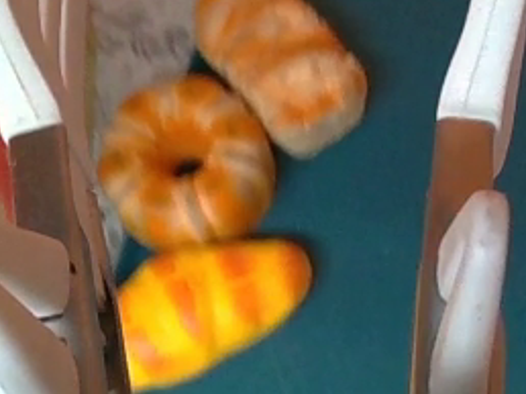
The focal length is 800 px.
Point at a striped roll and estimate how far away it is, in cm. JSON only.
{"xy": [280, 52], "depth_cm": 39.8}
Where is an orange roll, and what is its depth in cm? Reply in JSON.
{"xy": [206, 307], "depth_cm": 37.8}
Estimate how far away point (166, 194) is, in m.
0.384
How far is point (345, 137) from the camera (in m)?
0.426
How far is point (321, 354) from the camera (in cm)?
39.6
